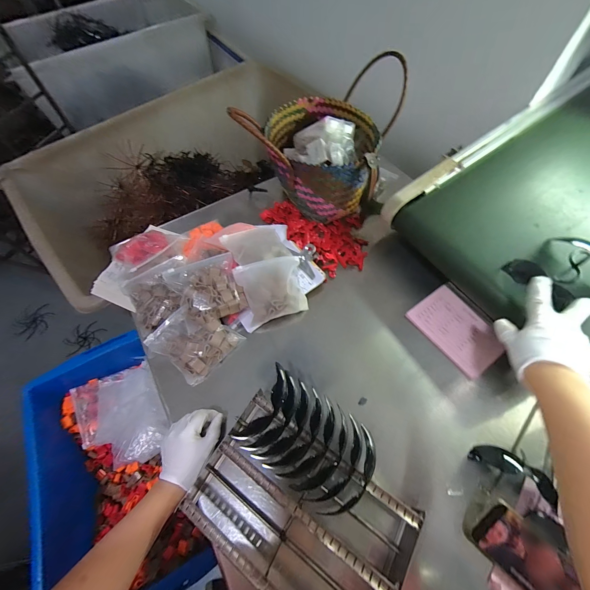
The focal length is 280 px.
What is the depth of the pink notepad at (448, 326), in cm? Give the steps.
Edges: (423, 298), (492, 364)
Real span: about 20.2 cm
Span in the image = sqrt((492 - 423)^2 + (364 - 298)^2) = 95 px
Depth = focal length * real span / span in the image = 280 * 20.2 / 95 = 59.5 cm
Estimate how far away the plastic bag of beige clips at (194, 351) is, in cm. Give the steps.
Edges: (186, 381), (236, 332)
Real span: about 14.6 cm
Span in the image = sqrt((236 - 186)^2 + (381 - 332)^2) = 70 px
Depth = focal length * real span / span in the image = 280 * 14.6 / 70 = 58.4 cm
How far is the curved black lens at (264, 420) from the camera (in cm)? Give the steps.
Edges: (284, 369), (236, 442)
Real span: about 14.5 cm
Span in the image = sqrt((284 - 236)^2 + (442 - 369)^2) = 87 px
Depth = focal length * real span / span in the image = 280 * 14.5 / 87 = 46.7 cm
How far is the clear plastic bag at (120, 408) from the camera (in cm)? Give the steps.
Edges: (108, 376), (142, 463)
Real span: about 23.1 cm
Span in the image = sqrt((142 - 108)^2 + (463 - 376)^2) = 93 px
Depth = focal length * real span / span in the image = 280 * 23.1 / 93 = 69.5 cm
